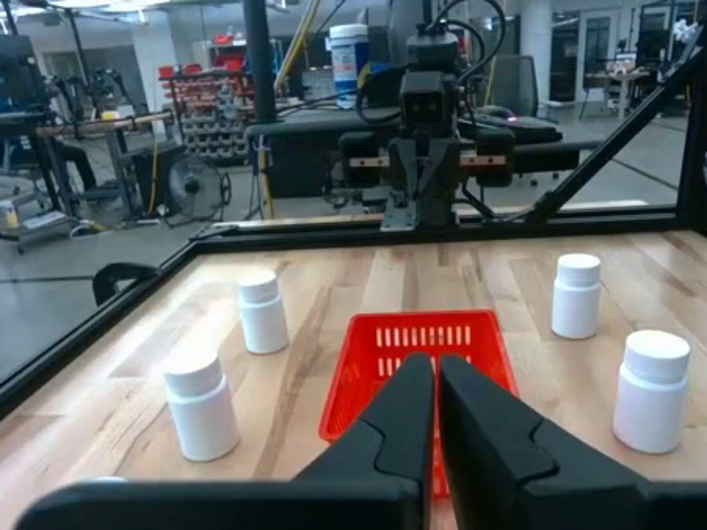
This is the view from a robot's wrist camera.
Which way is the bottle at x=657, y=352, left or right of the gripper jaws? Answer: Right!
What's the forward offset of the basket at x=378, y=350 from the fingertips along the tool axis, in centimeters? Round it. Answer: Something like 22 cm.
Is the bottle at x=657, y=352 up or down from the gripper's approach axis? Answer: In the gripper's frame, pointing straight at the bottle at x=657, y=352 requires the gripper to move down.
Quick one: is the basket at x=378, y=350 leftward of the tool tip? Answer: Yes
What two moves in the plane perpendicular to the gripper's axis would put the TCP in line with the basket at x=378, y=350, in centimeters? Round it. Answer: Go 2 cm to the left and 10 cm down.
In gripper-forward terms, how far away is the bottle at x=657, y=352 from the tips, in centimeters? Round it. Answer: I'd say 14 cm.
